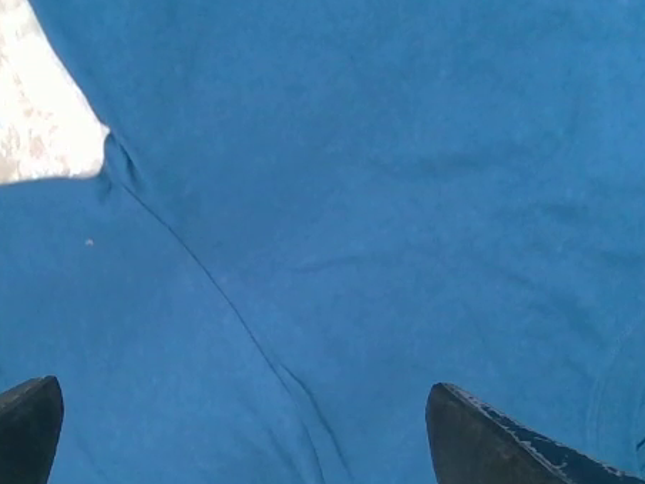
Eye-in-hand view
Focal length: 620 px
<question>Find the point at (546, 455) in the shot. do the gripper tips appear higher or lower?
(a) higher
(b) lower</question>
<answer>a</answer>
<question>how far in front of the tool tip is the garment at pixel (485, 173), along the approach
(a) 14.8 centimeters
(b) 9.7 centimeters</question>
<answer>a</answer>
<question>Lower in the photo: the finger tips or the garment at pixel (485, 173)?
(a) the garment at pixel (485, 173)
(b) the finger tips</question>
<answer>b</answer>
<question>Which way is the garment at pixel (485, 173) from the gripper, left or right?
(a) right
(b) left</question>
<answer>a</answer>
